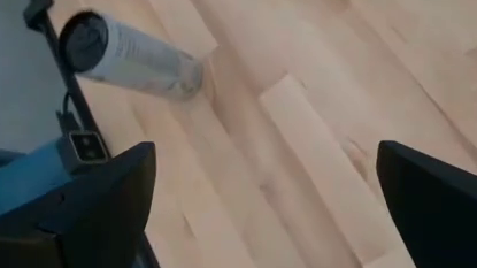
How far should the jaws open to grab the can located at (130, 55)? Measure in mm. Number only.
51
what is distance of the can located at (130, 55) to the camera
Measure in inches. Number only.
12.6
